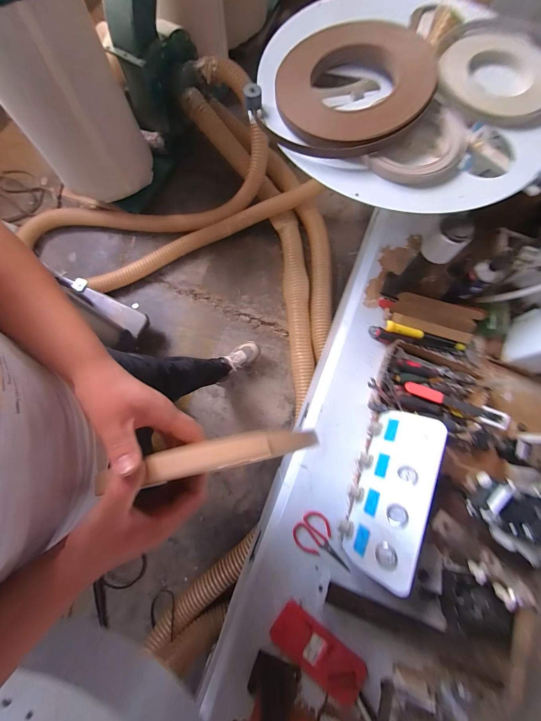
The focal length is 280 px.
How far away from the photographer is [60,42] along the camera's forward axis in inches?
37.80

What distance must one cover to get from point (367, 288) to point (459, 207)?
33.4 cm

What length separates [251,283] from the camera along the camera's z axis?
60.54 inches

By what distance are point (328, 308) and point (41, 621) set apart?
141.3 centimetres

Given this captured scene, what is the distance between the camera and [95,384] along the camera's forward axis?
11.25 inches

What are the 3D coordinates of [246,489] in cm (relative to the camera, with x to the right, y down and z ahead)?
(-11.2, 59.5, 130.0)

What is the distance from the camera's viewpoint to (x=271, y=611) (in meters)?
0.736

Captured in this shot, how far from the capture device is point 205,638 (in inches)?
41.73

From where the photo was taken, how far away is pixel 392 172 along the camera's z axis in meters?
0.606

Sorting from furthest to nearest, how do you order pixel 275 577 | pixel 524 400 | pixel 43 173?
pixel 43 173, pixel 524 400, pixel 275 577

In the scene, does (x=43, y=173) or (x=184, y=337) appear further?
(x=43, y=173)

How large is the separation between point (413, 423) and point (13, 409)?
74.3 cm

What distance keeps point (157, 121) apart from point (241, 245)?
73.1 centimetres

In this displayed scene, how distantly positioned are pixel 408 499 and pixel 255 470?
0.800m

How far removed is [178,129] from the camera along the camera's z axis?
1.494 metres

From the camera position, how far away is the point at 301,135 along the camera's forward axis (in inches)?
24.56

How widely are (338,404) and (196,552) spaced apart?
985 mm

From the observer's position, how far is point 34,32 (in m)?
0.877

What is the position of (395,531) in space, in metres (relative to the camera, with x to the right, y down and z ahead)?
(0.281, 0.385, 0.633)

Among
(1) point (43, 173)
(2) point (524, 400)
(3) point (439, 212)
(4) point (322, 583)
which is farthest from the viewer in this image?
(1) point (43, 173)

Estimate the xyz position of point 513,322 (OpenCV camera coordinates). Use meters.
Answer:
(0.751, -0.118, 0.869)

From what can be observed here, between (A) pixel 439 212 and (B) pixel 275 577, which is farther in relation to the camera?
(B) pixel 275 577

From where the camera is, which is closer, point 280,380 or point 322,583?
point 322,583
